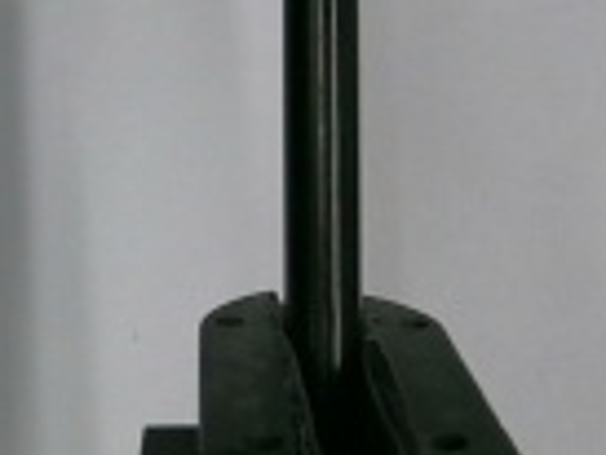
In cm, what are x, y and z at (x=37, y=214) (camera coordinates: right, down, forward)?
(-4.5, -0.2, 15.9)

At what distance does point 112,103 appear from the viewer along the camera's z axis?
0.167 meters

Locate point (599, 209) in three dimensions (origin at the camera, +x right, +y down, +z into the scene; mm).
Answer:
(63, -3, 213)

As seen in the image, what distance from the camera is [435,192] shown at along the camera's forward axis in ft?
0.639

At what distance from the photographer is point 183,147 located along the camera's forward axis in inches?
6.78

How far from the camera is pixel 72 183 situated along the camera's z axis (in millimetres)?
163

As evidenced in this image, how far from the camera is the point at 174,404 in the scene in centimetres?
16.5

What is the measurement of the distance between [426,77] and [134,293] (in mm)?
75

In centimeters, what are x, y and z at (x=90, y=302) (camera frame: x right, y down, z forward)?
(-3.6, 1.3, 16.1)

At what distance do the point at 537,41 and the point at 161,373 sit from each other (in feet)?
0.352

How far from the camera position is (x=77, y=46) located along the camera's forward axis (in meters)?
0.166

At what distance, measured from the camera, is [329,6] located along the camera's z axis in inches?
3.22

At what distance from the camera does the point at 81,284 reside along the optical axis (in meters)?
0.161

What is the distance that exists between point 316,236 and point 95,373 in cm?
8.8

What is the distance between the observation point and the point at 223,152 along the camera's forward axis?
17.6 centimetres

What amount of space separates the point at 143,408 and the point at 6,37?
6.7cm
